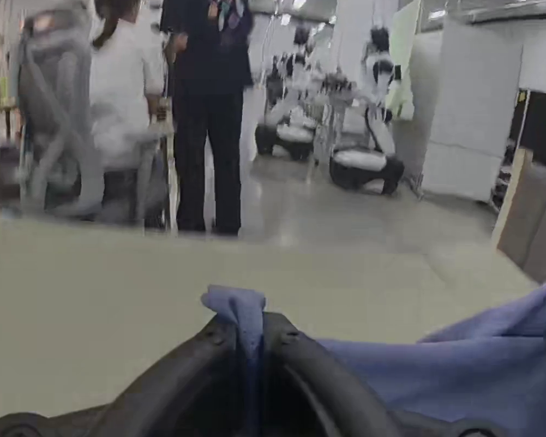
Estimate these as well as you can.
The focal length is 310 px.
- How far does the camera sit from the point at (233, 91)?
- 125.6 cm
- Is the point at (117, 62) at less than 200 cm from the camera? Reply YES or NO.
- YES
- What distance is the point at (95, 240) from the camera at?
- 76.6 cm
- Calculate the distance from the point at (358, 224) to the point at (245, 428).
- 234.3 cm
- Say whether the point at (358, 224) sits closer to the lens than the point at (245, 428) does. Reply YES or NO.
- NO
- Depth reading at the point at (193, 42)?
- 113.5 cm
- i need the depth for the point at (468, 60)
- 239.4 cm
